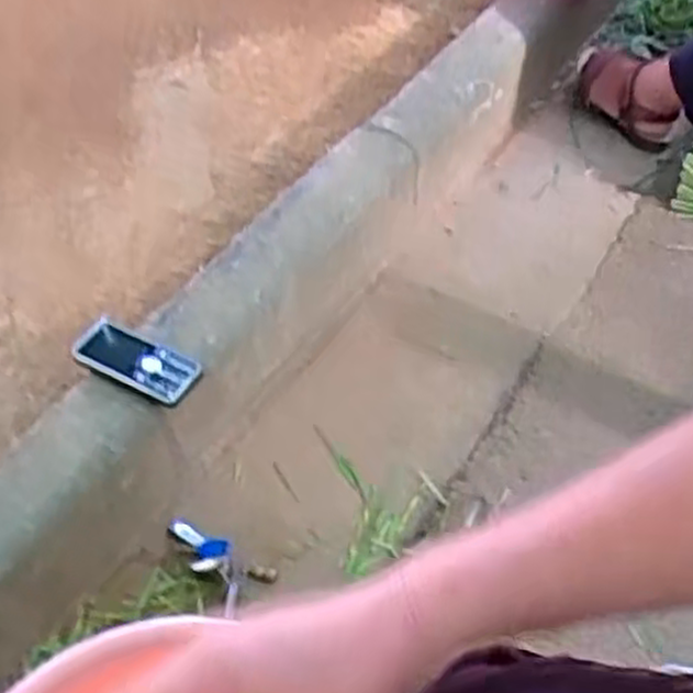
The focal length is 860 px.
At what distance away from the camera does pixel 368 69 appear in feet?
4.681

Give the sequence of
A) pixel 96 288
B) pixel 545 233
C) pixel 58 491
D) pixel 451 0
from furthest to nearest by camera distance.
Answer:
1. pixel 451 0
2. pixel 545 233
3. pixel 96 288
4. pixel 58 491

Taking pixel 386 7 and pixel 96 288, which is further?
pixel 386 7

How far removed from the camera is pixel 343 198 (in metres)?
1.131

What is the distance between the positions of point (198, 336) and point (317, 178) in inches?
11.12

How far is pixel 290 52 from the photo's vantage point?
149.6 centimetres

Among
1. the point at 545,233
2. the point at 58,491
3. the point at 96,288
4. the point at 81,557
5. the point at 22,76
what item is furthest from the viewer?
the point at 22,76

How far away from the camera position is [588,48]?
145.9 centimetres

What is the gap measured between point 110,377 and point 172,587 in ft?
0.734

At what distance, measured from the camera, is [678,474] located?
32.6 cm

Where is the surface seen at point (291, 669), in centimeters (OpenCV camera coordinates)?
(-2.0, 11.8, 30.8)

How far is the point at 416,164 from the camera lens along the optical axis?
3.971ft

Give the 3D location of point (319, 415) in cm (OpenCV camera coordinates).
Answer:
(-3.1, 8.5, 104.6)

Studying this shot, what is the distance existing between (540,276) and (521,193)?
165mm

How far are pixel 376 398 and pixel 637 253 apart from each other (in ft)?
1.526

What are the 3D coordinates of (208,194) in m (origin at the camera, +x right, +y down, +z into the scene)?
(-0.183, -0.201, 1.219)

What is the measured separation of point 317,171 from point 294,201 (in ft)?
0.193

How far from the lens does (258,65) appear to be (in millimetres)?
1449

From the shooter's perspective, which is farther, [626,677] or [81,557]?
[81,557]

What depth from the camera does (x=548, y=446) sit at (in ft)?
3.255

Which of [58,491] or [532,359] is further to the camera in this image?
[532,359]

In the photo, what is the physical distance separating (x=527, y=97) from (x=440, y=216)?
0.334 meters

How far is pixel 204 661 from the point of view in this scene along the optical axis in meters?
0.310
